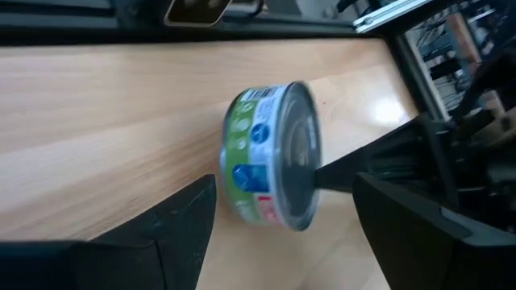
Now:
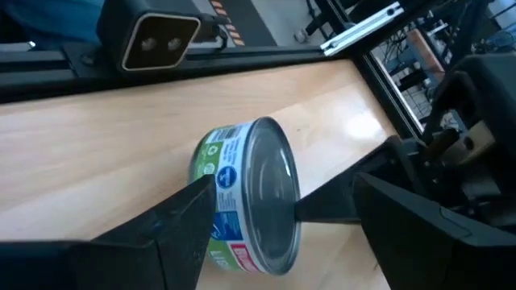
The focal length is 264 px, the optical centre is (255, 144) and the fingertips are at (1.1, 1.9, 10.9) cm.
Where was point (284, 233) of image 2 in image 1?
[304, 194]
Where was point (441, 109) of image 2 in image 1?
[479, 89]
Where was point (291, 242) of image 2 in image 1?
[309, 204]
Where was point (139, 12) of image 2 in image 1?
out of view
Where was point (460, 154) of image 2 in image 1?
[492, 136]
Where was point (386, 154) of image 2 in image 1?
[414, 131]
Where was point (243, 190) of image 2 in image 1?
[274, 147]
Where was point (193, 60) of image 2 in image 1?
[228, 22]
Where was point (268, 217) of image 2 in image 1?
[292, 177]
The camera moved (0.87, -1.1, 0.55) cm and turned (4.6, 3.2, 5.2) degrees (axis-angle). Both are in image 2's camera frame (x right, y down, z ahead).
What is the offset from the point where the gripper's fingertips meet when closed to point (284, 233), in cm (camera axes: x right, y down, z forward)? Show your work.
Same point in image 1: (304, 194)
Lens distortion: small
Corrected for the turn = (304, 194) rotated by (-4.6, -3.2, -5.2) degrees = (295, 212)
Parallax in y = 212 - 233 = -21 px
Pixels from centre = 212 - 144 = 68 px
Depth = (focal length * move down - pixels from centre * move ahead) / parallax = (264 * (-1.1) - 68 * 0.55) / (-21) = (-290.4 - 37.4) / (-21) = -327.8 / (-21) = 15.6 cm
Right of the camera = (x - centre x) * depth / focal length = (284 - 255) * 15.6 / 264 = 1.7 cm
Down from the camera = (y - centre y) * depth / focal length = (233 - 144) * 15.6 / 264 = 5.3 cm
From the fingertips = (right, down, depth) - fingertips = (1.7, 5.3, 15.6) - (1.1, 1.9, 10.9) = (0.6, 3.4, 4.7) cm
Would closing now pinch that exact spot? no
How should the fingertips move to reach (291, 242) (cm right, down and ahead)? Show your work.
Same point in image 1: (309, 204)
Lens distortion: small
Corrected for the turn = (309, 204) rotated by (-4.6, -3.2, -5.2) degrees = (301, 221)
Parallax in y = 221 - 242 = -21 px
Pixels from centre = 221 - 144 = 77 px
Depth = (focal length * move down - pixels from centre * move ahead) / parallax = (264 * (-1.1) - 77 * 0.55) / (-21) = (-290.4 - 42.35) / (-21) = -332.75 / (-21) = 15.8 cm
Right of the camera = (x - centre x) * depth / focal length = (291 - 255) * 15.8 / 264 = 2.2 cm
Down from the camera = (y - centre y) * depth / focal length = (242 - 144) * 15.8 / 264 = 5.9 cm
From the fingertips = (right, down, depth) - fingertips = (2.2, 5.9, 15.8) - (1.1, 1.9, 10.9) = (1.1, 4.0, 4.9) cm
Would closing now pinch that exact spot? no
